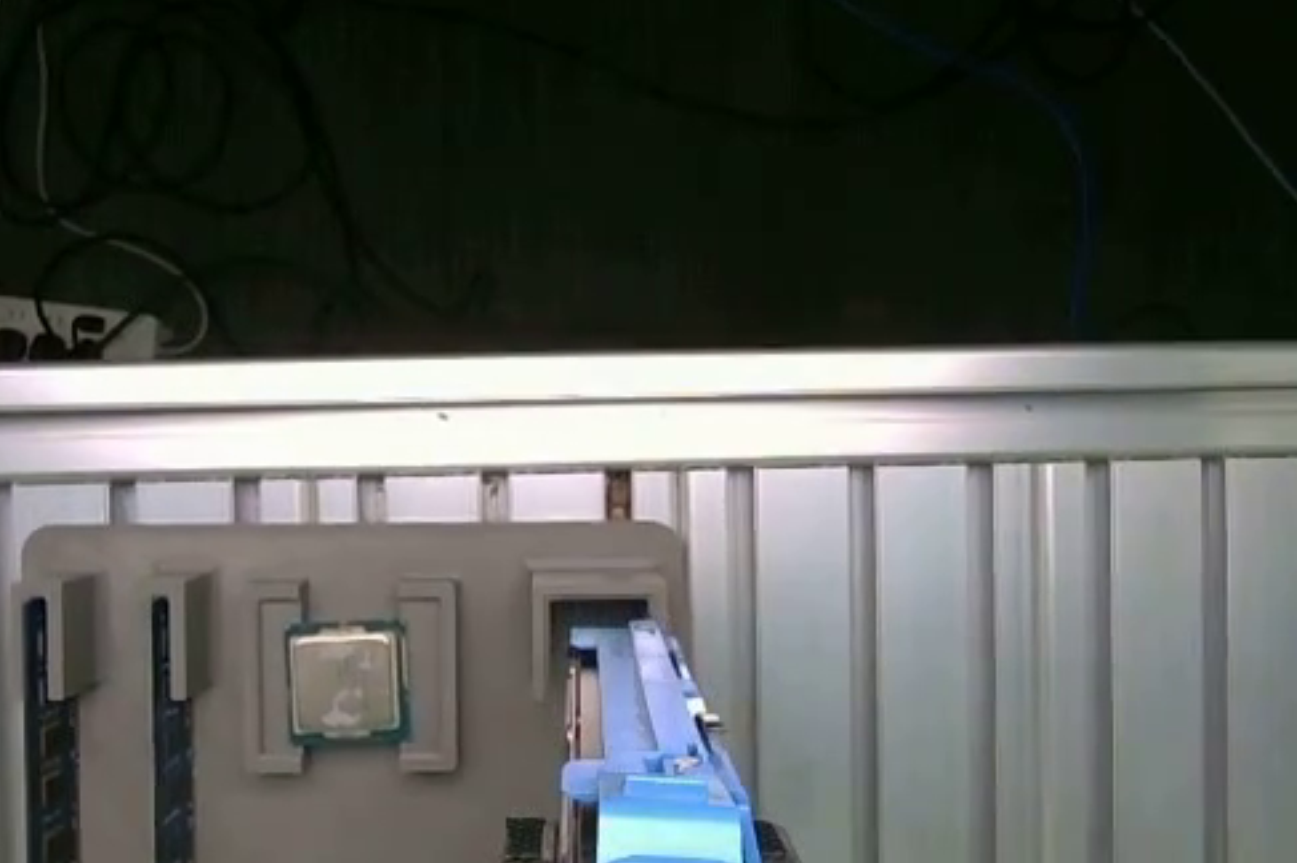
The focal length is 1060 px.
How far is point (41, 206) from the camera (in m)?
1.166
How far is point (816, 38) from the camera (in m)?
1.184
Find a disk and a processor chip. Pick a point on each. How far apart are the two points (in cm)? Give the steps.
Disk: pixel (632, 725), depth ≈ 17.8 cm
Processor chip: pixel (344, 680), depth ≈ 32.0 cm
Offset in the image plane ≈ 8.5 cm
Depth offset = 32.0 - 17.8 = 14.2 cm
Distance = sqrt(offset in the image plane^2 + depth offset^2) = sqrt(8.5^2 + 14.2^2) = 16.5 cm
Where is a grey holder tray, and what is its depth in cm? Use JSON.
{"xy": [115, 848], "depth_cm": 32.7}
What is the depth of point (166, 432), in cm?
33.8
